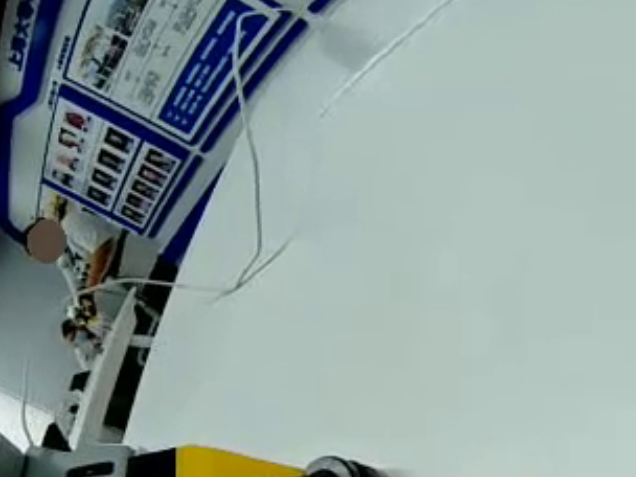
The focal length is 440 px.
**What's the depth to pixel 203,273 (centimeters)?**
approximately 57.5 cm

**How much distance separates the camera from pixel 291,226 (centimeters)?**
approximately 35.8 cm

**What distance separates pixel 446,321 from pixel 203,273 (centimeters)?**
approximately 46.7 cm

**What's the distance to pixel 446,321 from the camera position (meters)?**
approximately 0.152 m

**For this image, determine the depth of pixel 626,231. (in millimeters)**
approximately 106 mm

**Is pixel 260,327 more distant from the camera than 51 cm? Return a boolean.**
false

